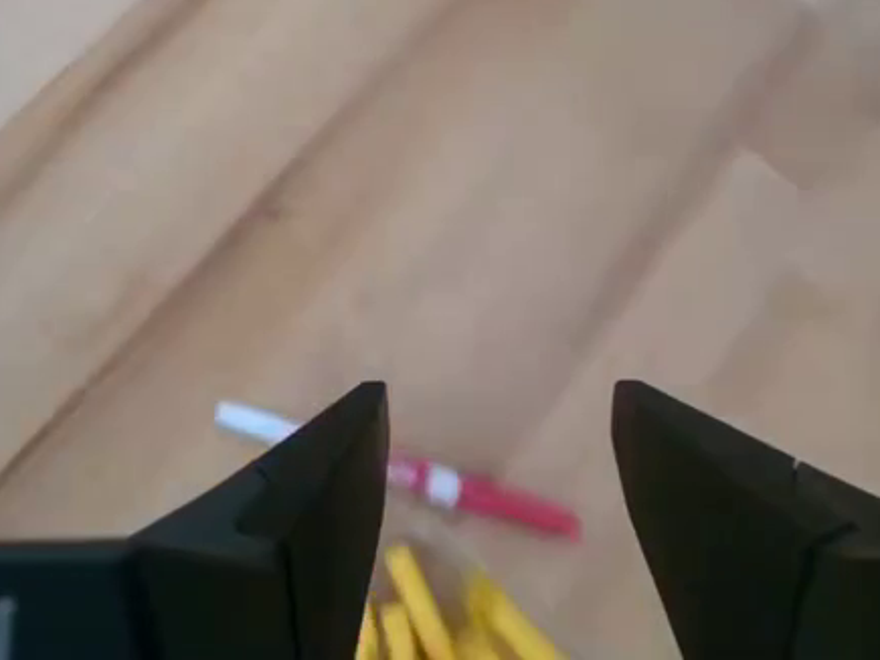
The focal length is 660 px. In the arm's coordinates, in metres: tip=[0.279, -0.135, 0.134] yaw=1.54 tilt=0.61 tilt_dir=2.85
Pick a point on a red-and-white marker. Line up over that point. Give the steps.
Red-and-white marker: at (454, 486)
Where the gripper would land: (408, 439)
Offset right in the picture ~ 0.017 m
Offset up in the picture ~ -0.017 m
Picture right, in the arm's axes = (cos(yaw), sin(yaw)) = (cos(1.54), sin(1.54)) = (0.031, 1.000)
Picture up, in the arm's axes = (-sin(yaw), cos(yaw)) = (-1.000, 0.031)
Move = offset right * picture right + offset up * picture up = 0.017 * (0.031, 1.000) + (-0.017) * (-1.000, 0.031) = (0.018, 0.016) m
Target = tip + move = (0.279, -0.135) + (0.018, 0.016) = (0.297, -0.119) m
Distance to move = sqrt(0.018**2 + 0.016**2) = 0.024 m
Already lined up (within 0.02 m)? 0.024 >= 0.02, so no
